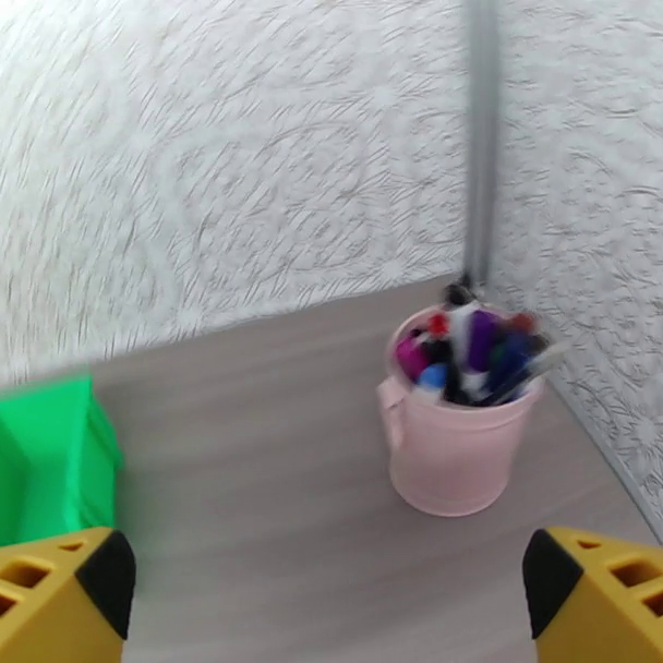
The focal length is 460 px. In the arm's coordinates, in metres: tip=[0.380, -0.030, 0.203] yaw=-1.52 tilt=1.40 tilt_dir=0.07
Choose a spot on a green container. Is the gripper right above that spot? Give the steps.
Green container: pixel (35, 468)
Where the gripper would land: below the picture
Gap right in the picture ≈ -0.306 m
Gap up in the picture ≈ 0.157 m
Picture right, in the arm's axes = (cos(yaw), sin(yaw)) = (cos(-1.52), sin(-1.52)) = (0.051, -0.999)
Picture up, in the arm's axes = (-sin(yaw), cos(yaw)) = (0.999, 0.051)
Move = gap right × picture right + gap up × picture up = -0.306 × (0.051, -0.999) + 0.157 × (0.999, 0.051) = (0.141, 0.314) m
Goal = tip + move = (0.380, -0.030) + (0.141, 0.314) = (0.521, 0.284) m
Length of the move = √(0.141² + 0.314²) = 0.344 m
Lined up (within 0.02 m)? 0.344 ≥ 0.02, so no
